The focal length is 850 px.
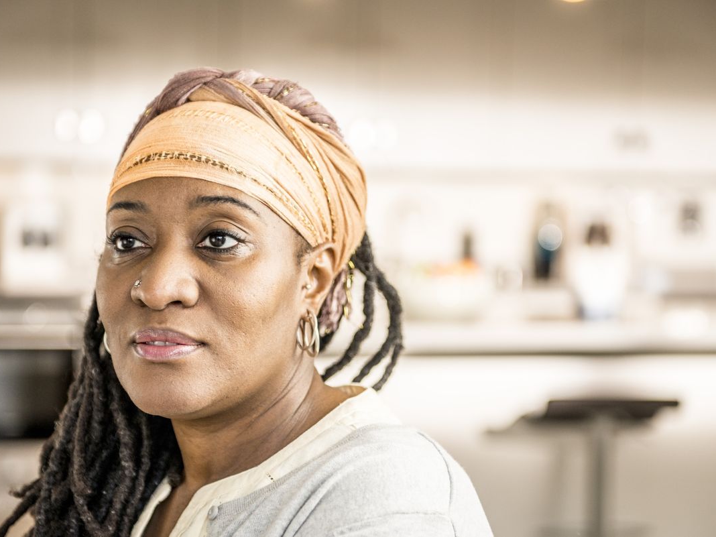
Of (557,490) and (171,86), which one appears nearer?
(171,86)

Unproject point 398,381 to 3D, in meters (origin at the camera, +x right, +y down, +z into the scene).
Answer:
(0.14, 0.40, 2.97)

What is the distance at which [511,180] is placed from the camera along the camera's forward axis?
4.61 meters

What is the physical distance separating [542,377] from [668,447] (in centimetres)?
54

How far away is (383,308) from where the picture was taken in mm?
3335

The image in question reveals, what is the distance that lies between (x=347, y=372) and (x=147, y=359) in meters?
2.01

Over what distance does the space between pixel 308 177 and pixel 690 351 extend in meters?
2.53

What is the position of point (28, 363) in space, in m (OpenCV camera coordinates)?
(-1.17, 0.34, 3.05)

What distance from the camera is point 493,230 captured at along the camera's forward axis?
469 centimetres

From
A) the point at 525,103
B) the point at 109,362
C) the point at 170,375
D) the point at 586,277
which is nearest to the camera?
the point at 170,375

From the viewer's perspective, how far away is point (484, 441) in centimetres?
300

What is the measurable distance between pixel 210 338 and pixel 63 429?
36cm

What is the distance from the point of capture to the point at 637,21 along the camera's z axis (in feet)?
14.7

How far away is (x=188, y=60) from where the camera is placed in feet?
13.9

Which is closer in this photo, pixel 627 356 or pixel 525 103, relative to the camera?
pixel 627 356

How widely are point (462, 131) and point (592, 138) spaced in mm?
693

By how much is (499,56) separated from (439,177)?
70cm

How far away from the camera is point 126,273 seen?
0.91 m

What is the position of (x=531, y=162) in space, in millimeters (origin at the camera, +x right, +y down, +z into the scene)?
(907, -554, 4450)

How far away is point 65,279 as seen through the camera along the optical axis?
429 cm

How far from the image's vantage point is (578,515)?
3.08 metres

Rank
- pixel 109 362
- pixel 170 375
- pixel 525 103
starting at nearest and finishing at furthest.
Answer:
pixel 170 375 < pixel 109 362 < pixel 525 103

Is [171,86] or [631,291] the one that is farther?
[631,291]
